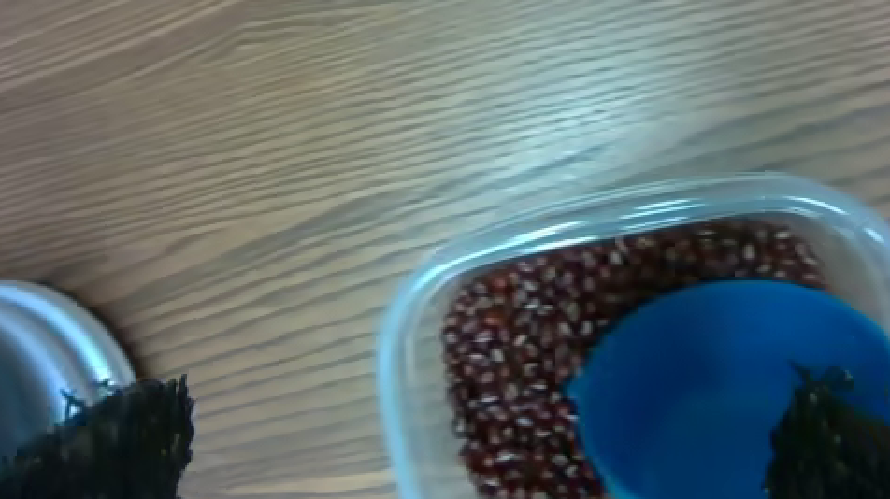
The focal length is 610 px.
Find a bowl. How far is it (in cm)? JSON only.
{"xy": [875, 277], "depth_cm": 16.8}
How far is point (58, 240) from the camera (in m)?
0.298
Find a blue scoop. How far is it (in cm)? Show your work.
Location: (689, 380)
Opposite edges: (611, 491), (853, 311)
Apparent size = √((853 − 611)² + (491 − 311)²) = 302 px
Real size ≈ 8.2 cm
Distance from the camera = focal length × real size / apparent size = 610 × 8.2 / 302 = 16.6 cm
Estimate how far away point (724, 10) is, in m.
0.238
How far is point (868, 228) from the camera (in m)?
0.160
